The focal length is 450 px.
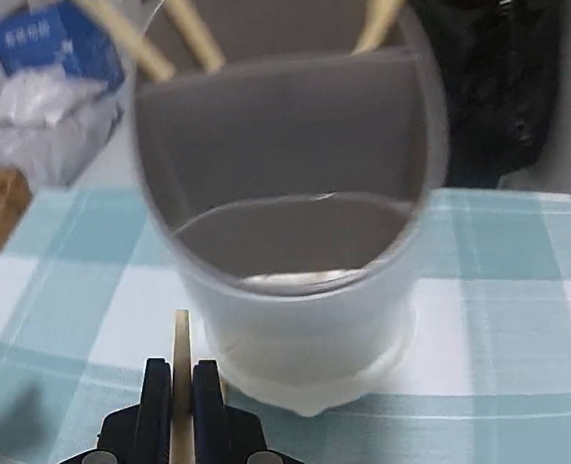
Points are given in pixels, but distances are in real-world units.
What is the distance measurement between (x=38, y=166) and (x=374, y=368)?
0.971 m

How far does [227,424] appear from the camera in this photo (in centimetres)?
9.1

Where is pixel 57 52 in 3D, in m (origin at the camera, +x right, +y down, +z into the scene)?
(-0.622, -0.529, 1.095)

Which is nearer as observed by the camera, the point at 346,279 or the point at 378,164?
the point at 346,279

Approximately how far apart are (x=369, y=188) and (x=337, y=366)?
0.249 feet

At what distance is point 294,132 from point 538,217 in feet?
0.701

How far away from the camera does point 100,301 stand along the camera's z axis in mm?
266

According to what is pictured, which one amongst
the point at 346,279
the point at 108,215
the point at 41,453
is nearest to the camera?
the point at 346,279

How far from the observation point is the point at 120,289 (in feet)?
0.893

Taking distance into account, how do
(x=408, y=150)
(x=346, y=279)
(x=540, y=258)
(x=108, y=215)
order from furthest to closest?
1. (x=108, y=215)
2. (x=540, y=258)
3. (x=408, y=150)
4. (x=346, y=279)

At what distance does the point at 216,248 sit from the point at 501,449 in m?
0.170

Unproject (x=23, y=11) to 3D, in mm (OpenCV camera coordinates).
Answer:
(-833, -774, 1198)

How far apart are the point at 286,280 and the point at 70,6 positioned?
4.127 ft

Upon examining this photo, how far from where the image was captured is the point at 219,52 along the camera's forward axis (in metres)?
0.176

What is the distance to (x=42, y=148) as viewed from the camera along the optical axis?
956 millimetres

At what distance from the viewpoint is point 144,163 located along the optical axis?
6.01 inches

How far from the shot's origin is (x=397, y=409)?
0.208 metres

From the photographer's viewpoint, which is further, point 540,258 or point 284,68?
point 540,258

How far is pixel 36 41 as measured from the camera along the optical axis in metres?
1.065

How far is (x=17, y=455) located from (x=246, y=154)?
0.200 meters

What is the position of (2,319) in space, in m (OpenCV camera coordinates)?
(-0.190, 0.059, 0.258)

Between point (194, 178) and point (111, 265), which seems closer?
point (194, 178)

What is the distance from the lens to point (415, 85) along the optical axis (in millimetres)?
154
